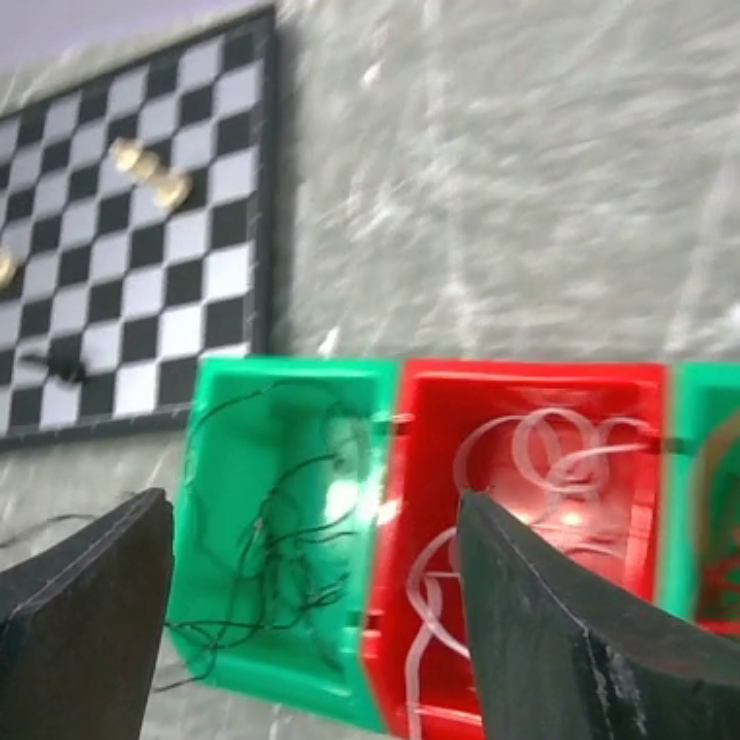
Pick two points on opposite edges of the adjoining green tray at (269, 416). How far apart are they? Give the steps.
Actual size ~ 17.9 cm
Opposite edges: (273, 699), (288, 360)
Size in the image = sqrt((288 - 273)**2 + (699 - 360)**2) = 339 px
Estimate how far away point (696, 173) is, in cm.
40.4
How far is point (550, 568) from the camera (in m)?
0.102
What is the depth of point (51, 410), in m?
0.553
